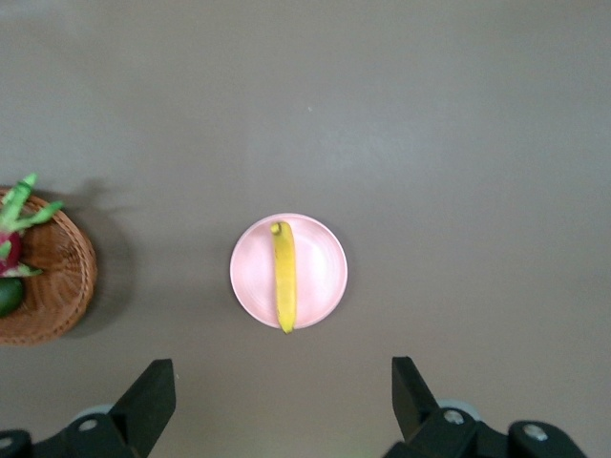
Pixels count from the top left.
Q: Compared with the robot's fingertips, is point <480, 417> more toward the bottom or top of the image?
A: Point <480, 417> is closer to the bottom edge than the robot's fingertips.
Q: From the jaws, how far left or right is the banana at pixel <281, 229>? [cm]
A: From here, 2.8 centimeters to the left.
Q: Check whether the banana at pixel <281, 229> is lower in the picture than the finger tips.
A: No.
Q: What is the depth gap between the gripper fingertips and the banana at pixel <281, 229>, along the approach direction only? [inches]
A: Still 17.1 inches.
